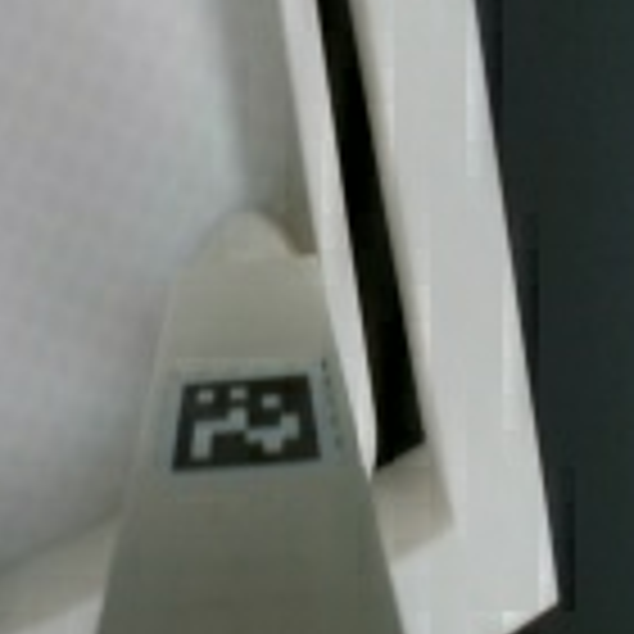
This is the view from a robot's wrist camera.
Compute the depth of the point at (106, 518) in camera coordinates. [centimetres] 18.4 centimetres.
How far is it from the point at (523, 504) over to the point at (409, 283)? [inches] 1.6 inches.
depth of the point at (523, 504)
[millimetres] 166 millimetres.
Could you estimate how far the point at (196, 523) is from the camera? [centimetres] 8.4 centimetres.
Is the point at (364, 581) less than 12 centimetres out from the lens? Yes.
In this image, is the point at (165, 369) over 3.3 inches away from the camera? Yes.
